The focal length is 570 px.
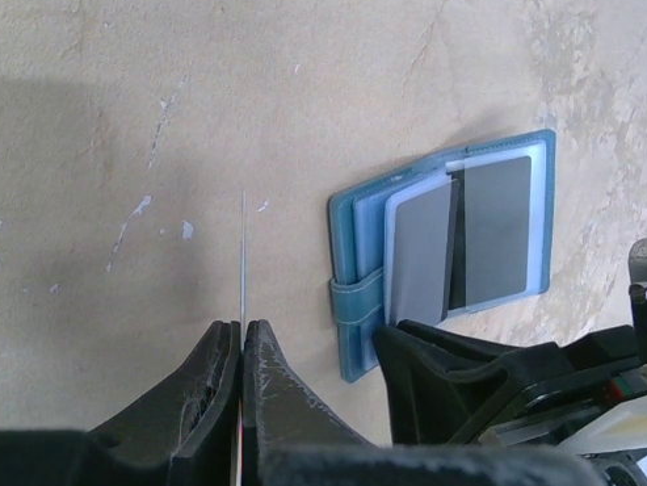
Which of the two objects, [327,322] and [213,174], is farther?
[327,322]

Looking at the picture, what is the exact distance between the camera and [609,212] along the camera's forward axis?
19.70 inches

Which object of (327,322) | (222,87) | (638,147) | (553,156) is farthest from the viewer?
(638,147)

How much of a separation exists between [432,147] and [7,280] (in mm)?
219

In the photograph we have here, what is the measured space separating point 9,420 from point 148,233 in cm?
7.8

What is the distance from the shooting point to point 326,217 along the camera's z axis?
26.3 centimetres

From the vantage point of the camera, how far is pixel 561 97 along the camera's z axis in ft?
1.302

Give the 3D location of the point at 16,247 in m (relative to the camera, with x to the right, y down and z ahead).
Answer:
(-0.097, 0.001, 0.169)

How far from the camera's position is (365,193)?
0.265m

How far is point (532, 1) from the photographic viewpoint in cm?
34.7

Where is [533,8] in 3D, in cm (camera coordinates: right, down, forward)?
(12.5, -14.1, 34.8)

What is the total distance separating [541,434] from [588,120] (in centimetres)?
32.7

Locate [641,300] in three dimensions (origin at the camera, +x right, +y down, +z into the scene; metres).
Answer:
(0.078, 0.014, 0.146)

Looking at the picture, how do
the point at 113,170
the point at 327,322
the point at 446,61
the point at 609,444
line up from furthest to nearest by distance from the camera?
the point at 446,61 → the point at 327,322 → the point at 113,170 → the point at 609,444

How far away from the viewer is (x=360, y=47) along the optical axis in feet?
0.836

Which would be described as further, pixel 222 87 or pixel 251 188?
pixel 251 188

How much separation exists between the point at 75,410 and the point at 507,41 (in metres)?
0.299

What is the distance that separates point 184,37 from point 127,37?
0.021 m

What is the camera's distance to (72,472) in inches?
1.20

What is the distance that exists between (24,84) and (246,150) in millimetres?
86

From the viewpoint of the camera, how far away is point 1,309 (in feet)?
0.558

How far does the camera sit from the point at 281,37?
0.223m

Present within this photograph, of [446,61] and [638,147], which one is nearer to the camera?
[446,61]
